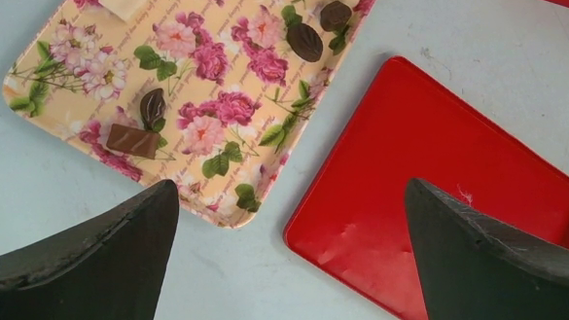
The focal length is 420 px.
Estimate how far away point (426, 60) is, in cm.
40.2
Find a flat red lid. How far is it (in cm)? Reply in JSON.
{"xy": [426, 135], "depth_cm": 38.7}
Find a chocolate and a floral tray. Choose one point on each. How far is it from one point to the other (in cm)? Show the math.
Chocolate: pixel (304, 41), depth ~ 35.8 cm
Floral tray: pixel (76, 67), depth ~ 32.8 cm
Difference across the image ~ 18.3 cm
Depth difference = 35.8 - 32.8 = 3.0 cm
Distance = sqrt(difference across the image**2 + depth difference**2) = sqrt(18.3**2 + 3.0**2) = 18.5 cm
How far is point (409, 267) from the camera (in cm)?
36.5
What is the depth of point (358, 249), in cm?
35.8
